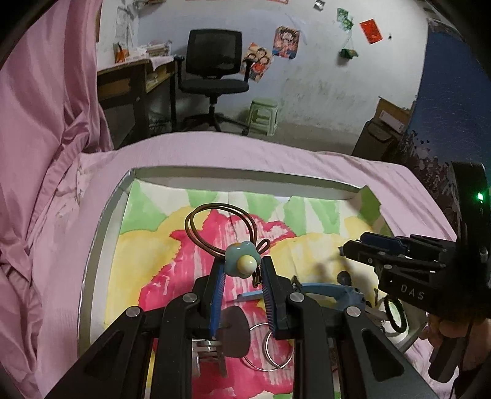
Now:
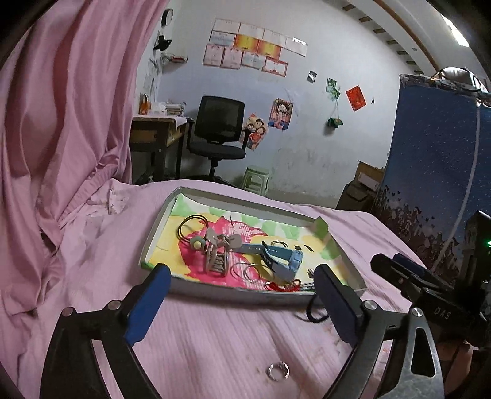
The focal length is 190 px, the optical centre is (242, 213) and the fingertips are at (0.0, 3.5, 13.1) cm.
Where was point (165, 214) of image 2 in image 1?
[108, 237]
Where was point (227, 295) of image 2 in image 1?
out of view
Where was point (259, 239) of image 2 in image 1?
[284, 250]
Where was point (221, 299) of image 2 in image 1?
out of view
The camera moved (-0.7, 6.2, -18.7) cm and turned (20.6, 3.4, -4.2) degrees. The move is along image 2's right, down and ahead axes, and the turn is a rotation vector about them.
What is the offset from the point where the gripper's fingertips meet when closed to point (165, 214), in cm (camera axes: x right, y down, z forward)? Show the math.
Match in image 1: (108, 237)
Lens distortion: too large to triangulate
Depth by eye ≈ 31.3 cm
Right of the camera ≈ -13.4 cm
Down from the camera ≈ 0.2 cm
Offset = (right, down, depth) - fingertips = (-13.4, 0.2, 31.3) - (0.0, 3.5, 13.1) = (-13.4, -3.3, 18.2) cm
Between the fingers? no
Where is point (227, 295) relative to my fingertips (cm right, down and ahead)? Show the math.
Match in image 1: out of view, so can't triangulate
Depth by eye ≈ 20.0 cm
Right of the camera ≈ -1.6 cm
Down from the camera ≈ 9.3 cm
Offset = (right, down, depth) - fingertips = (-1.6, 9.3, 20.0) - (0.0, 3.5, 13.1) = (-1.6, 5.8, 6.9) cm
Between the fingers? no
